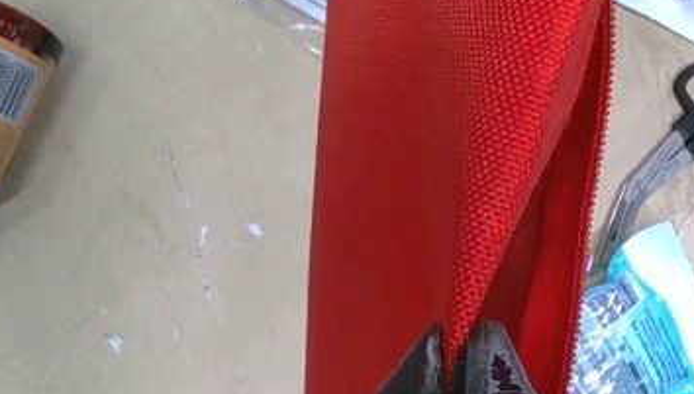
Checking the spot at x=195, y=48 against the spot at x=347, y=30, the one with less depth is the spot at x=347, y=30.
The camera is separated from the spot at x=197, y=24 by 386 mm.
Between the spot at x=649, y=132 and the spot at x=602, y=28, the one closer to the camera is the spot at x=602, y=28.
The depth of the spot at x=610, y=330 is 388 mm.
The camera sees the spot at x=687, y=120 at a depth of 445 mm.
